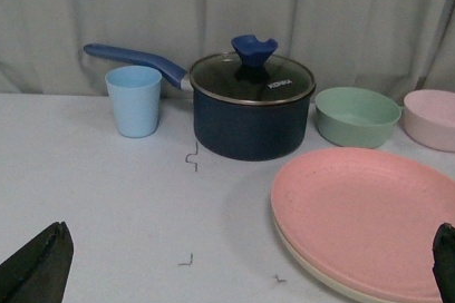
Q1. I'm curious, is the pale blue cup narrower than 0.1 m? Return a boolean.
A1. True

Q2. Locate the pale blue cup first; is the pink plate at [360, 213] on its left or right side in the image?
A2. Right

Q3. Determine whether the pale blue cup is down or up from the pink plate at [360, 213] in the image.
A3. Up

